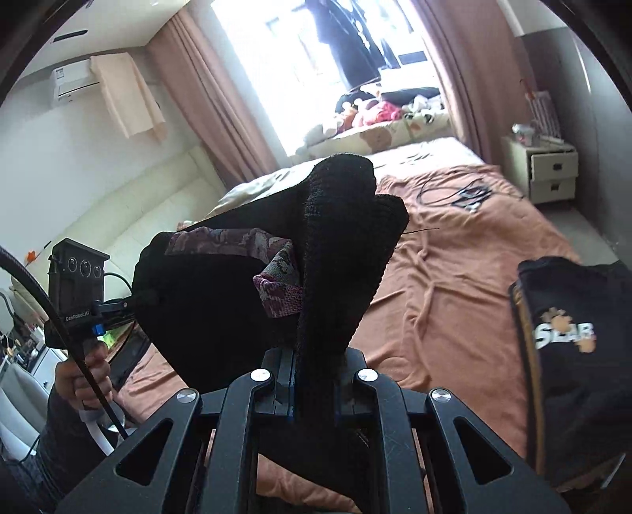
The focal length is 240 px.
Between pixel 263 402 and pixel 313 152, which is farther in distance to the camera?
pixel 313 152

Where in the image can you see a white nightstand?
[549, 174]

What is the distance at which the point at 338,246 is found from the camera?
0.247 ft

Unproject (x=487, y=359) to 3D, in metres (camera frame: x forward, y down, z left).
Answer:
(0.290, 0.134, -0.261)

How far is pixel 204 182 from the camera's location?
1.906 meters

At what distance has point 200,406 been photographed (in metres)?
0.066

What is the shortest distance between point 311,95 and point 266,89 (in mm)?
394

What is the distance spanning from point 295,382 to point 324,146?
1.811 metres

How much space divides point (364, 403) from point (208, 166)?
212.0cm

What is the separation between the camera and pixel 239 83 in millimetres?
1548

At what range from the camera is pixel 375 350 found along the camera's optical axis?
15.61 inches

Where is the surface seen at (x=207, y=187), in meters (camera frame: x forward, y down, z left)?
(1.921, -0.711, 0.909)

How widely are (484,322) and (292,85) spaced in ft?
7.181

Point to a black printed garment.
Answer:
[573,356]

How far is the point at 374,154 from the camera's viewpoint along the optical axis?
1.564 meters

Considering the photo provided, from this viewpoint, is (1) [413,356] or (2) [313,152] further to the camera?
(2) [313,152]

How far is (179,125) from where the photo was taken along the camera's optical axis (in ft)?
5.254

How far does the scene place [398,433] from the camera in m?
0.052

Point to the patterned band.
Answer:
[277,269]

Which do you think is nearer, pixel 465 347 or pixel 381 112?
pixel 465 347
